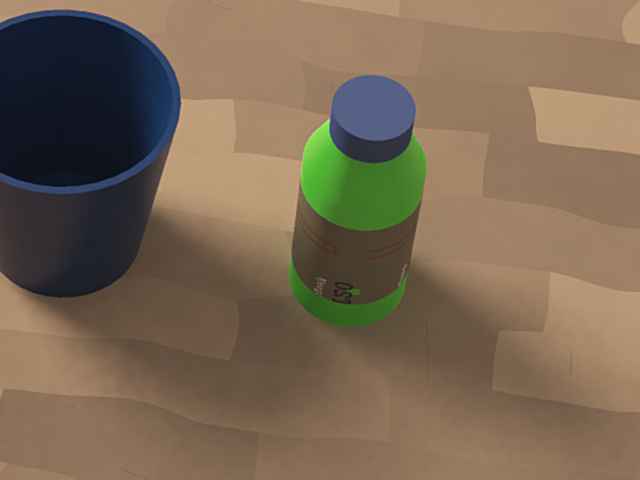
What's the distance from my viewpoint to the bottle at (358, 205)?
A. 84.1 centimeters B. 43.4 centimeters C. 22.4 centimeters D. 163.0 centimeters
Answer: A
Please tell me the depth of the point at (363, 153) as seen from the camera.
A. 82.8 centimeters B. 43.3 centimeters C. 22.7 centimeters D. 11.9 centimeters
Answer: A
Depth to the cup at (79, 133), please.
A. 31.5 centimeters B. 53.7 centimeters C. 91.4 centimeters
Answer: C
